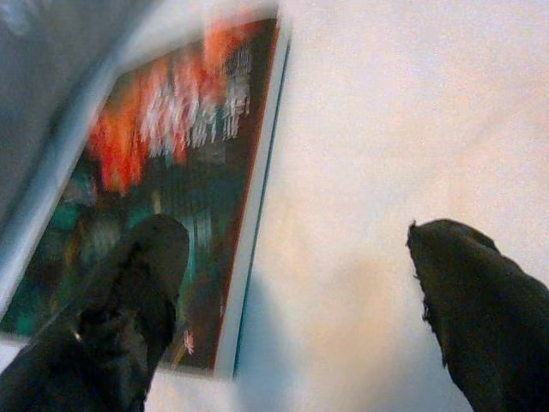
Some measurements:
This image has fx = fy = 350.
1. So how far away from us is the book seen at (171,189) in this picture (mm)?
183 mm.
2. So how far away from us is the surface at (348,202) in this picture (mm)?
151 mm.
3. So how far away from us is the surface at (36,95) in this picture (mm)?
252 mm.
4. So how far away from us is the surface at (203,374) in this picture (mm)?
130 mm.
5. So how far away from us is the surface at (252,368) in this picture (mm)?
137 mm.
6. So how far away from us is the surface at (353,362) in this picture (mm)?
123 mm.
